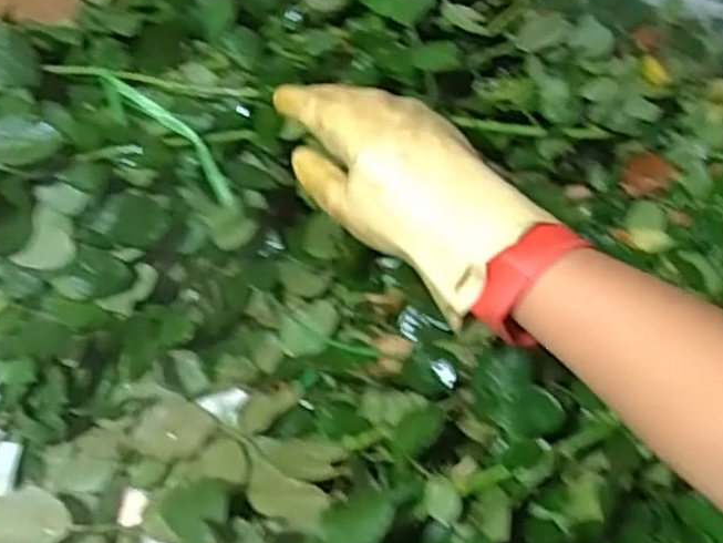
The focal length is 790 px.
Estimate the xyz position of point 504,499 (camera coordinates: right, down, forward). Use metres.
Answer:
(0.090, 0.142, 0.492)

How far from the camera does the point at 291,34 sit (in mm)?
677

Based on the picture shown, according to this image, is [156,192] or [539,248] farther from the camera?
[156,192]

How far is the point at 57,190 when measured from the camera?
2.090 feet

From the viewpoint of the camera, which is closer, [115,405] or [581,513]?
[581,513]

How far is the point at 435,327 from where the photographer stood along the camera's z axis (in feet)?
2.232

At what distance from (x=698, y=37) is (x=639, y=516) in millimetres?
588

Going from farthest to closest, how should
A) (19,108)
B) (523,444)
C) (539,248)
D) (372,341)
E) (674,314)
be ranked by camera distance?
(372,341) → (19,108) → (523,444) → (539,248) → (674,314)

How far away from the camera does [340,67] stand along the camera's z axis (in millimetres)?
657

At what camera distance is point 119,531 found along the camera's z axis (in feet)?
1.933

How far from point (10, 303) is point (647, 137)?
0.589 m

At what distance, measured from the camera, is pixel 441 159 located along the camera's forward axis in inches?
17.46

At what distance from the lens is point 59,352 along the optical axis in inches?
23.75

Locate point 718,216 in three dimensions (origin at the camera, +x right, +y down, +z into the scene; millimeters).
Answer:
(342, -52, 724)

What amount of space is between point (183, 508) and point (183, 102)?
0.302m

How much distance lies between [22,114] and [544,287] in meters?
0.416

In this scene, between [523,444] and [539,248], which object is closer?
[539,248]

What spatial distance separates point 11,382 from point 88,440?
0.077 meters

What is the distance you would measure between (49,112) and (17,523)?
11.65 inches

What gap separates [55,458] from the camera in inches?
25.55

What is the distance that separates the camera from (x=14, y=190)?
616mm

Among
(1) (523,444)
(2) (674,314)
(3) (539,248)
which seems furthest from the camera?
(1) (523,444)

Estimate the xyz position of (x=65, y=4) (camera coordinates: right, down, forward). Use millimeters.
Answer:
(-273, -249, 751)
